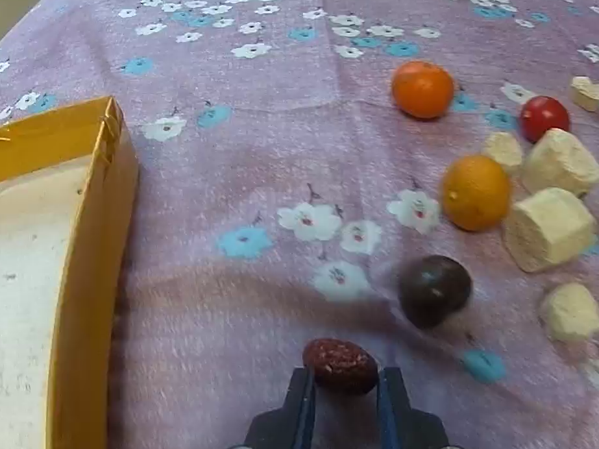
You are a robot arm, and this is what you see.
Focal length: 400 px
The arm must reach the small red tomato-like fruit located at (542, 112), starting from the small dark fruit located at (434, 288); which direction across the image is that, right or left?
right
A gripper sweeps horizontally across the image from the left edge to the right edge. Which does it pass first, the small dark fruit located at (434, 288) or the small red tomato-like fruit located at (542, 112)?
the small dark fruit
